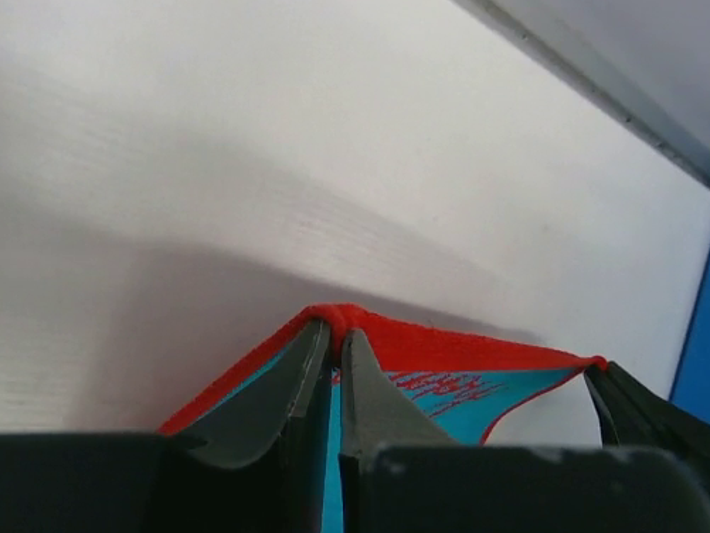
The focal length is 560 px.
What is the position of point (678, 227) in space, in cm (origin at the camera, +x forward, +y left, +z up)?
(47.8, -27.9, 3.4)

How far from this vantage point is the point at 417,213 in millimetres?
314

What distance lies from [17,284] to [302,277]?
0.404ft

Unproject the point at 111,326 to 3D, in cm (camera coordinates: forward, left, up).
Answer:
(23.0, 10.1, -2.5)

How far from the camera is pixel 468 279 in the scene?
34.5 centimetres

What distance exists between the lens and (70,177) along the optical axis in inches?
8.41

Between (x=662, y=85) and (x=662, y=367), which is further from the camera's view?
(x=662, y=367)

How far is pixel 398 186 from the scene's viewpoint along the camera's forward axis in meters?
0.304

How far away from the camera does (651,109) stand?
43.2 cm

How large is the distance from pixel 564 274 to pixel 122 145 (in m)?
0.305

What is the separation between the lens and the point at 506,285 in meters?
0.365

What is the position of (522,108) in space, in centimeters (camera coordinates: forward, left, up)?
(34.9, -10.5, 9.9)

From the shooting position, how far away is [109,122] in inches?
8.60

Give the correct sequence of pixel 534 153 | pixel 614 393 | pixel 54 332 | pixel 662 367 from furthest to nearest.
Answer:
pixel 662 367
pixel 534 153
pixel 614 393
pixel 54 332

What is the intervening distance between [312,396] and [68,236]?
0.535ft

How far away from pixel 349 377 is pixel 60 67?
0.581 feet

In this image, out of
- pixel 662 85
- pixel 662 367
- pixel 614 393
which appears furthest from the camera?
pixel 662 367

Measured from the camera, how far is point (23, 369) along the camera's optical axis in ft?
0.702

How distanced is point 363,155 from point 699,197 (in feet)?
1.190

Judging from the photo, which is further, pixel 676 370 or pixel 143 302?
pixel 676 370

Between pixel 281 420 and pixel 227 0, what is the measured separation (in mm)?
210

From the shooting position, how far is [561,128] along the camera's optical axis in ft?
1.225

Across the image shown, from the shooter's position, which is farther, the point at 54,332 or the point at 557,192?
the point at 557,192
